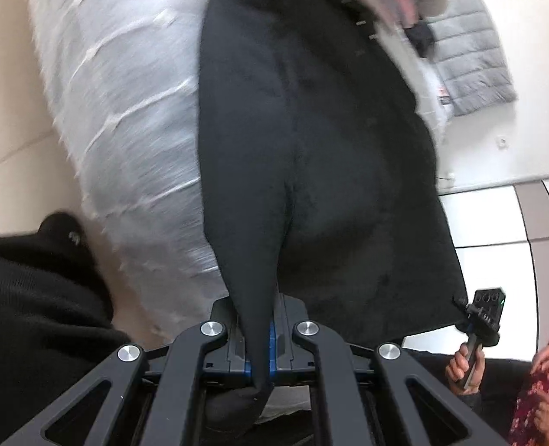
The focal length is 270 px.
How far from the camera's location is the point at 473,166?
1799 mm

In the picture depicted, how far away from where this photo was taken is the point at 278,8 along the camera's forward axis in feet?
0.665

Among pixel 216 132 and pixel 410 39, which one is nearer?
pixel 216 132

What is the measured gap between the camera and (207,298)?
0.780 feet

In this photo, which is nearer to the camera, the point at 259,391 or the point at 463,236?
the point at 259,391

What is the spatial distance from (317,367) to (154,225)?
0.173 m

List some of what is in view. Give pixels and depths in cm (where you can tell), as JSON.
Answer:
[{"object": "big white bag", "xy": [117, 99], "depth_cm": 14.9}, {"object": "black knit sleeve", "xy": [4, 316]}, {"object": "big black garment", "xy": [321, 142]}, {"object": "grey puffy jacket", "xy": [468, 56]}]

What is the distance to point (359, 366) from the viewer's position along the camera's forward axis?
0.253 ft

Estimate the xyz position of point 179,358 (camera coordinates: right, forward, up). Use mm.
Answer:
(-27, 69, -41)

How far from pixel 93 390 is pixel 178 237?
0.158 metres

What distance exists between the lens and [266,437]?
0.320 m

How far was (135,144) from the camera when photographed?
0.532ft

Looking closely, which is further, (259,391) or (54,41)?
(54,41)

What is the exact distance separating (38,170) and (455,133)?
2574 mm

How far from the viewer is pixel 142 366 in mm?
64

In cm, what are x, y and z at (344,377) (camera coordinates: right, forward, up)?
(2.1, 6.5, -4.4)

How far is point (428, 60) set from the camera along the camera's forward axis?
1388 millimetres

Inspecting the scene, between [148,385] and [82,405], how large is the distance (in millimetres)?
22
